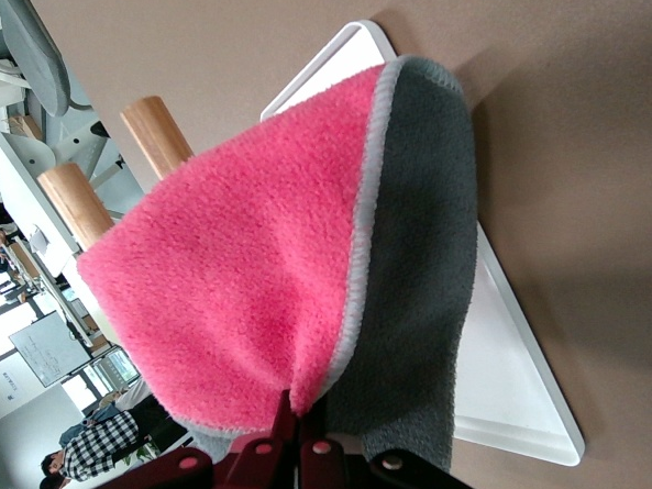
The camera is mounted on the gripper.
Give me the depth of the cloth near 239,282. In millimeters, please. roughly 141mm
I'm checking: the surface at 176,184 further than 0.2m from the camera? no
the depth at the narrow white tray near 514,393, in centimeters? roughly 22.7cm
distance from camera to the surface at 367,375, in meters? roughly 0.146m
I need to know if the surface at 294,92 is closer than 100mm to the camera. no
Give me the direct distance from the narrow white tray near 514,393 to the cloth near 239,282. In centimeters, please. roughly 17.1cm
